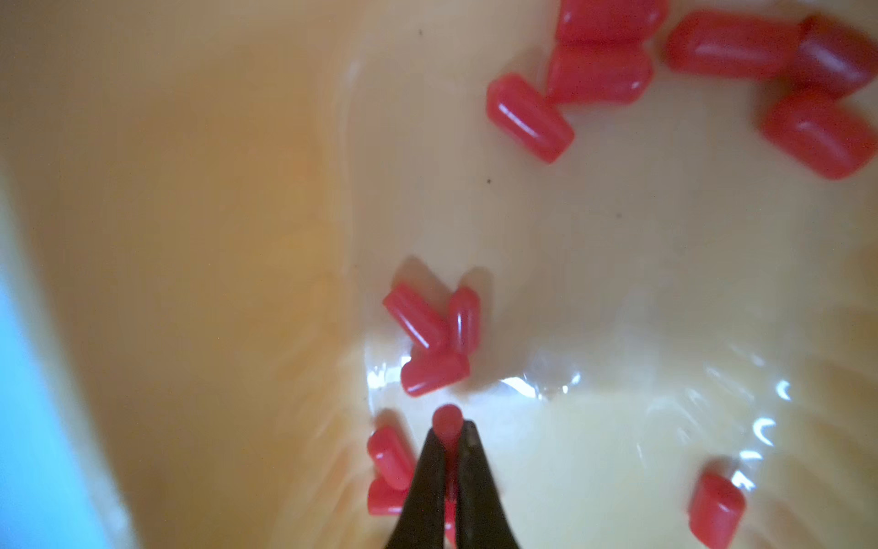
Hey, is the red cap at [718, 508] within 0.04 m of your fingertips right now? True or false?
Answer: false
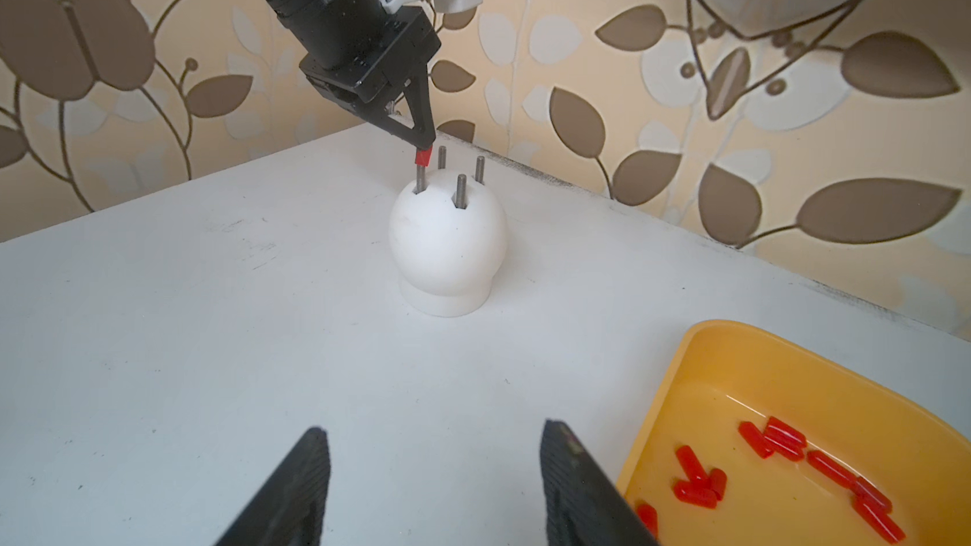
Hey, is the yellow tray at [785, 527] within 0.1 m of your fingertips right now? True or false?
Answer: false
